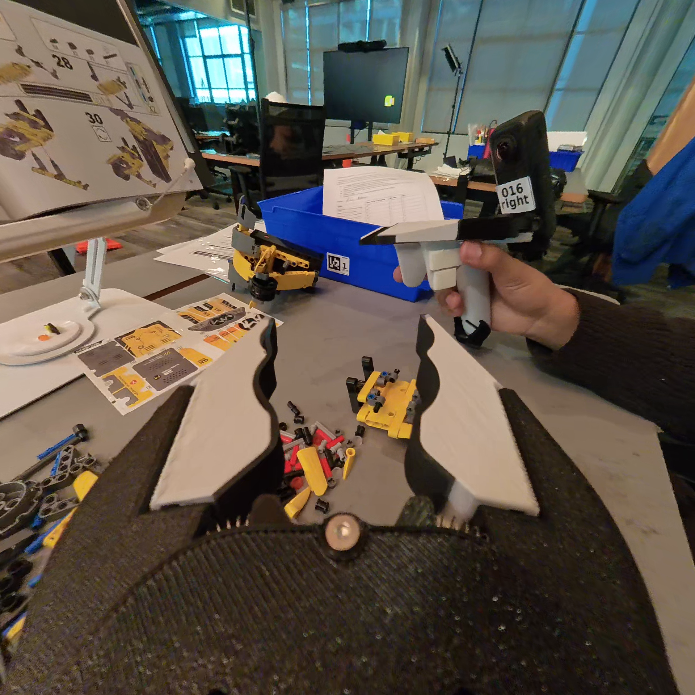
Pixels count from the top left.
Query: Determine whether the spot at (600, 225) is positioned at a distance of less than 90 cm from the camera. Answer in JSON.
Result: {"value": false}
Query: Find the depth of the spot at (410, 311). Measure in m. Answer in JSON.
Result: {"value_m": 0.418}
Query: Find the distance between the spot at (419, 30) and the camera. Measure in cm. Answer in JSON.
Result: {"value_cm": 487.9}
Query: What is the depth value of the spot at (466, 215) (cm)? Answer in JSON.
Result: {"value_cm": 359.6}
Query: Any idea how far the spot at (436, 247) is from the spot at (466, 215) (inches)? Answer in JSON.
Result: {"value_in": 155.1}
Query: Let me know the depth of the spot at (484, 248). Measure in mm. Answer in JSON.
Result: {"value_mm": 246}
